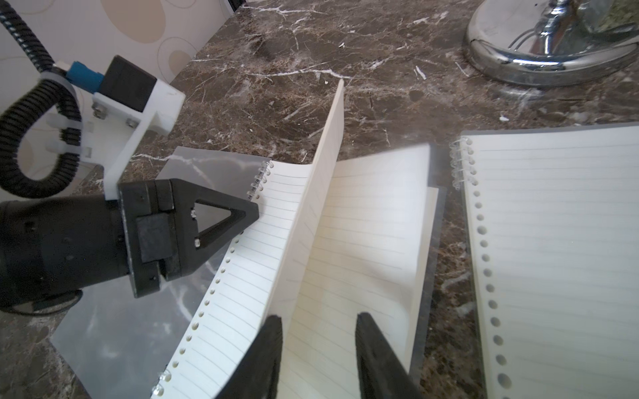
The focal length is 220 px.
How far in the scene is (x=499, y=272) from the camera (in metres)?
0.151

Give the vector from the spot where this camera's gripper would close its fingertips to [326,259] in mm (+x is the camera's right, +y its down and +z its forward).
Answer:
(7, -1, 100)

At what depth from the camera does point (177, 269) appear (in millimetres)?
156

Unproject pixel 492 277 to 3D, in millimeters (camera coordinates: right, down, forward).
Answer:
(118, 50, 151)

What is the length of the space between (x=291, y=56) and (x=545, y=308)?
0.404 m

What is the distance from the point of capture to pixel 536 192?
0.166 m

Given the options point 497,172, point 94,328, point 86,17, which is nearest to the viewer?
point 497,172

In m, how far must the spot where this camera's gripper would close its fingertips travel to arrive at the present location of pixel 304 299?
0.095

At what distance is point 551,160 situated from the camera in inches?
6.78

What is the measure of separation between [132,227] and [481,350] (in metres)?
0.225

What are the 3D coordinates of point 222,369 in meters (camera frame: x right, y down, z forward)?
(-0.077, 0.130, 0.181)

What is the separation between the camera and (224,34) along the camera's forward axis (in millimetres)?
489

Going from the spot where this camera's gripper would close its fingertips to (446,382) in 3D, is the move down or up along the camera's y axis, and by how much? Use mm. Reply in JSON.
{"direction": "down", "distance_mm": 57}

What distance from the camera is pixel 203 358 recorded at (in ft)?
0.621

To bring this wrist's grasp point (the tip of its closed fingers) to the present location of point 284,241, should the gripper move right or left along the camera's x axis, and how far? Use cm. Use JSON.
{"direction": "left", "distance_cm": 3.3}

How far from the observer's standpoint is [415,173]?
20.7 centimetres

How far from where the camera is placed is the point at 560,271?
0.142 m

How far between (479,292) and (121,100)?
0.270 m

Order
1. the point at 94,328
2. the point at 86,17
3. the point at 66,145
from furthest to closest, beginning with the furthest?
the point at 86,17, the point at 94,328, the point at 66,145

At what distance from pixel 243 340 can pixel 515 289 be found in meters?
0.202

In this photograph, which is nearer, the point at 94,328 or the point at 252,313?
the point at 252,313

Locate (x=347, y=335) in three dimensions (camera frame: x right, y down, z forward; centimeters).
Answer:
(2.2, 9.5, 16.5)

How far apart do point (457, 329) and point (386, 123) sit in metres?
0.186

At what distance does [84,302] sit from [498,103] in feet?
1.619

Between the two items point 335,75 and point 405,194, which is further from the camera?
point 335,75

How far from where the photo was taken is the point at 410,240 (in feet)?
0.596

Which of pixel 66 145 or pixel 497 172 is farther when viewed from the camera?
pixel 497 172
